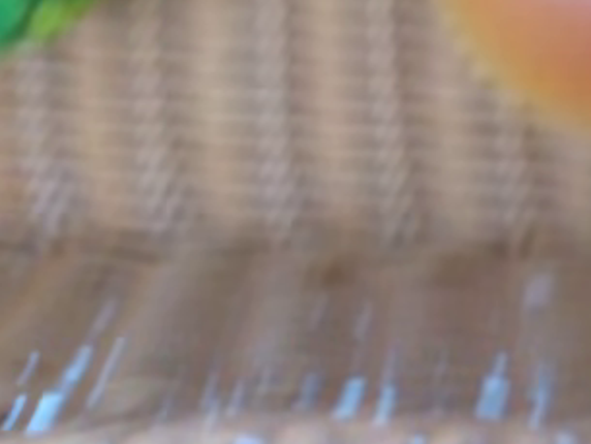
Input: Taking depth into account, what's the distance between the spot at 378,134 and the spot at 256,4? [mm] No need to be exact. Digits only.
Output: 38
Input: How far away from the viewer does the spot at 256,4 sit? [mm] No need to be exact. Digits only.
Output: 252
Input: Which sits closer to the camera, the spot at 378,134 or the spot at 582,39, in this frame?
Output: spot at 582,39
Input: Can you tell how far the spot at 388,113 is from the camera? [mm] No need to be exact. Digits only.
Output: 255
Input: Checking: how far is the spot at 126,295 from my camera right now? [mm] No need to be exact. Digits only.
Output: 250
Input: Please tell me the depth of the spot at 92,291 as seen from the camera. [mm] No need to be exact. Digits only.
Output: 253
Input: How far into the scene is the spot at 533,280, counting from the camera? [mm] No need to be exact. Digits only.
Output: 244
